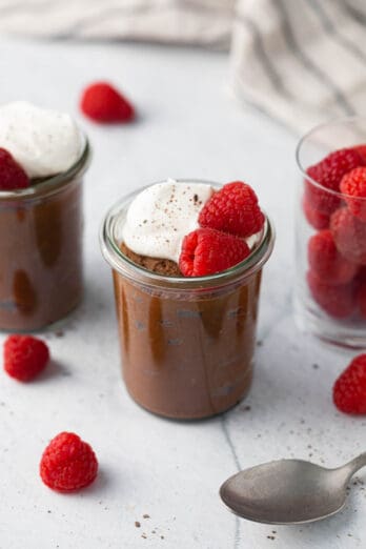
How much distance separates the camera from the chocolate dessert in jar located at (187, 293)? Round it.
~55 cm

Estimate the distance from the camera to the jar rim located at (178, 282). Round it.
~54 cm

Distance from camera to point (168, 420): does it exceed 120 cm?
no

What's the distance from my viewpoint to the raspberry located at (210, 252)? Round it.
~54 cm

